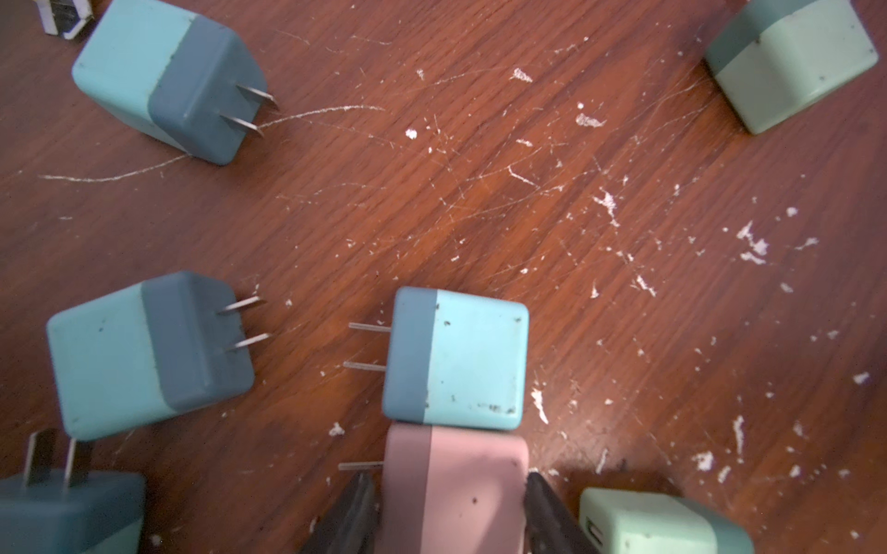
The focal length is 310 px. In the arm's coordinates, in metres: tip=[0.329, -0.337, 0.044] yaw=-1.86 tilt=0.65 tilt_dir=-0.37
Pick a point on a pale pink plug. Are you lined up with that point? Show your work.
Pale pink plug: at (451, 484)
Spot straight below the gripper: (444, 477)
Offset right in the image: about 0.001 m
Offset up in the image: about 0.001 m
Image right, in the arm's axes = (cos(yaw), sin(yaw)) = (cos(-1.86), sin(-1.86)) = (-0.285, -0.958)
Image up, in the arm's axes = (-sin(yaw), cos(yaw)) = (0.958, -0.285)
Move = offset right * image right + offset up * image up = 0.001 * (-0.285, -0.958) + 0.001 * (0.958, -0.285) = (0.001, -0.001) m
Goal = tip + move = (0.329, -0.337) + (0.001, -0.001) = (0.330, -0.338) m
Distance to move = sqrt(0.001^2 + (-0.001)^2) = 0.001 m
Lined up (within 0.02 m)? 0.001 < 0.02, so yes
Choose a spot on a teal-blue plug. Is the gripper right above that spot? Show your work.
Teal-blue plug: at (456, 358)
Spot straight below the gripper: (444, 477)
Offset right in the image: about 0.004 m
Offset up in the image: about 0.033 m
Image right, in the arm's axes = (cos(yaw), sin(yaw)) = (cos(-1.86), sin(-1.86)) = (-0.285, -0.958)
Image up, in the arm's axes = (-sin(yaw), cos(yaw)) = (0.958, -0.285)
Move = offset right * image right + offset up * image up = 0.004 * (-0.285, -0.958) + 0.033 * (0.958, -0.285) = (0.030, -0.013) m
Goal = tip + move = (0.329, -0.337) + (0.030, -0.013) = (0.359, -0.350) m
Distance to move = sqrt(0.030^2 + (-0.013)^2) = 0.033 m
Lined up (within 0.02 m)? 0.033 >= 0.02, so no
